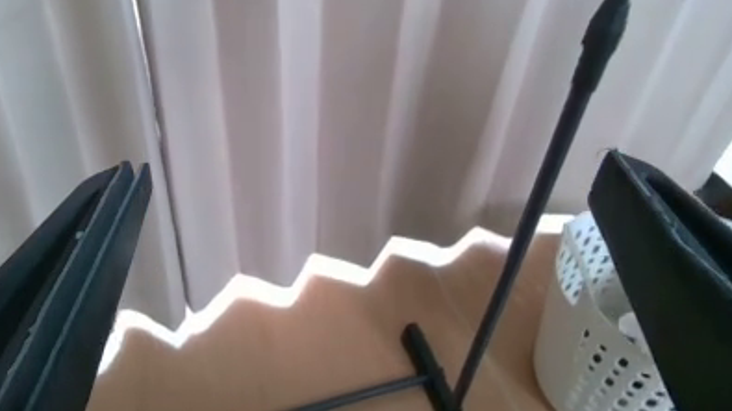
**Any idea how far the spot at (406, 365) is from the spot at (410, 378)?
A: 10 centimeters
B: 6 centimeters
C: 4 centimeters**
C

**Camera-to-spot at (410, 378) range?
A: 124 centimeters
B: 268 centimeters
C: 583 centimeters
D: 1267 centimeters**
A

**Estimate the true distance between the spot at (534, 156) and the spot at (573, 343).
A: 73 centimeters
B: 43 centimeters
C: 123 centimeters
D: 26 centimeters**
B

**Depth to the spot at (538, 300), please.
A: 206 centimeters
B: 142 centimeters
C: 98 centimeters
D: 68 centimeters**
B

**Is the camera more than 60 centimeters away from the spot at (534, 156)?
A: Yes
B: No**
A

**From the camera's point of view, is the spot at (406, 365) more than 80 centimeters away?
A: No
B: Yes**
B

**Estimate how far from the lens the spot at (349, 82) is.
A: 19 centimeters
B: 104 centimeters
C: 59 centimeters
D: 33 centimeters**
B

